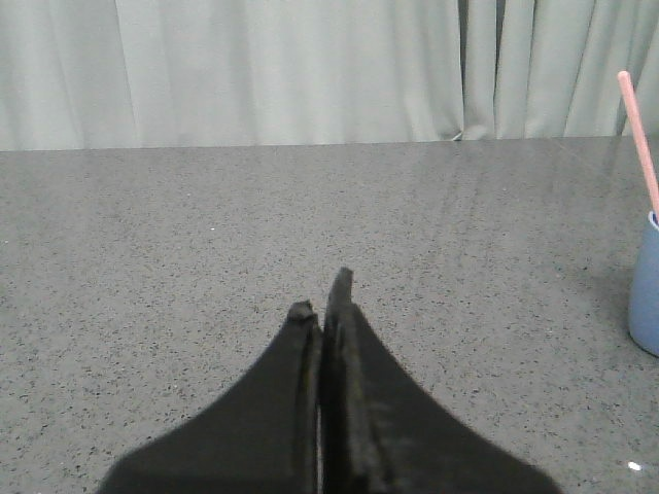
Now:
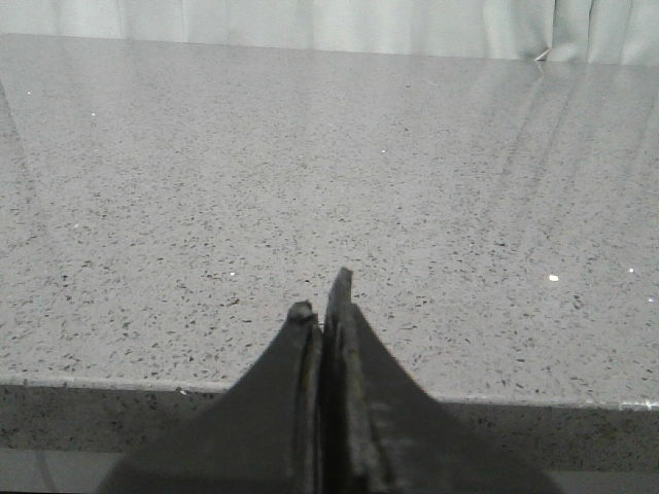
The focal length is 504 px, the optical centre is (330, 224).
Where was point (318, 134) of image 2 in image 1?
[267, 266]
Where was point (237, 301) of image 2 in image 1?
hidden
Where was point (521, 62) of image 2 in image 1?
[440, 143]
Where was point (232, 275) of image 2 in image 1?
hidden
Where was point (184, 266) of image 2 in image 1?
hidden
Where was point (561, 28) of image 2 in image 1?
[471, 114]
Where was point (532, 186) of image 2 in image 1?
[438, 312]
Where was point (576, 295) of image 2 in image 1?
hidden
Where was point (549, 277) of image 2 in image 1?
hidden
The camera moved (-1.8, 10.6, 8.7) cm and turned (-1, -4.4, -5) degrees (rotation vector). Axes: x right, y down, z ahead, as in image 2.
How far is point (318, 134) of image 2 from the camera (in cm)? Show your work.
In image 1: (267, 266)
Lens distortion: small
Corrected for the turn = (267, 266) rotated by (1, 4.4, 5) degrees = (303, 253)
Shift in y = 253 - 134 = 119 px
Pixels from centre = 253 - 224 = 29 px
Depth = (focal length * move down - pixels from centre * move ahead) / shift = (504 * 10.6 - 29 * 8.7) / 119 = (5342.4 - 252.3) / 119 = 5090.1 / 119 = 42.8 cm
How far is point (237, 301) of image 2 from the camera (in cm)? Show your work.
In image 1: hidden, so can't triangulate
Depth ~ 22.8 cm
